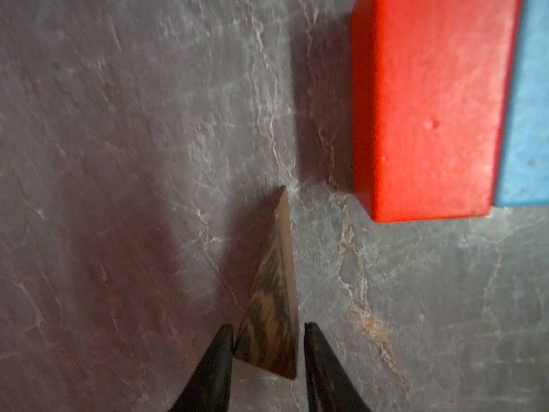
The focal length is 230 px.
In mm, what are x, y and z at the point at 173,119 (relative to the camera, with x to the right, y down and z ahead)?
(-43, -34, 96)

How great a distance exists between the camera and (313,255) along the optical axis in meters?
0.103

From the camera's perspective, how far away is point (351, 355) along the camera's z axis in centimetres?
11.6

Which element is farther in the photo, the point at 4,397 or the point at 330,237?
the point at 4,397

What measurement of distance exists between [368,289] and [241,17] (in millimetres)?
114

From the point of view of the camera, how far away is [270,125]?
9.0 centimetres

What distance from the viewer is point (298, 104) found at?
0.284 feet

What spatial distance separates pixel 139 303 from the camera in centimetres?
12.7

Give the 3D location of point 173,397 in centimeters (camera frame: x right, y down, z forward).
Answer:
(-6.4, 11.3, 14.5)

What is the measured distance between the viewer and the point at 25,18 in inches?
3.64

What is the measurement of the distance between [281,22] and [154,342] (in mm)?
161

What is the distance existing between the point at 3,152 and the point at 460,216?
0.637 ft

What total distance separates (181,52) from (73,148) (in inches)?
2.69

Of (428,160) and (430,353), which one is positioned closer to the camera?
(428,160)

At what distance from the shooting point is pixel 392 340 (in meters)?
0.110

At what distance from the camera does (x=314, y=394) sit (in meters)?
0.080

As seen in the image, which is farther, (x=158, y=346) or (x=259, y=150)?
(x=158, y=346)

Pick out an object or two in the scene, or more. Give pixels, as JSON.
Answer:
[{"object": "streaked brown wooden wedge", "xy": [273, 285]}]
